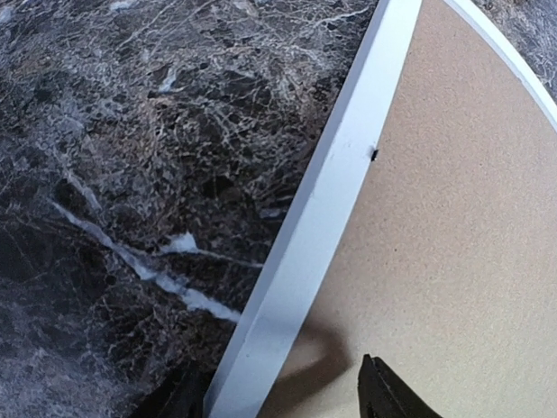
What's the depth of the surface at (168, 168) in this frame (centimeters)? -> 9
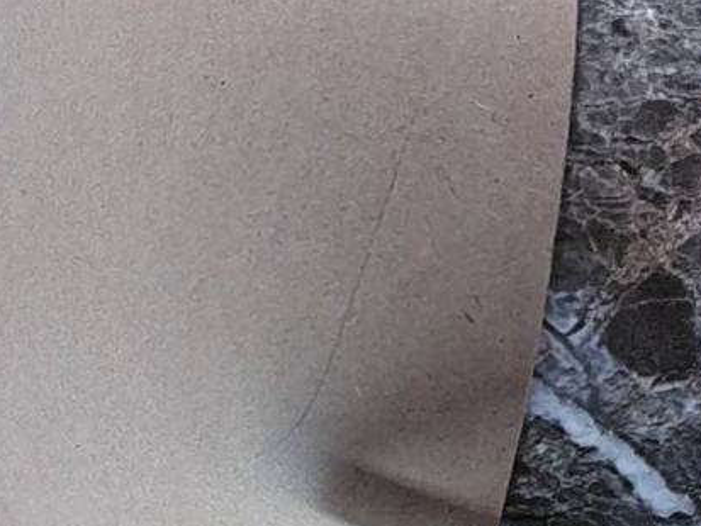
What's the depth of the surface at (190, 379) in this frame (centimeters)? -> 12
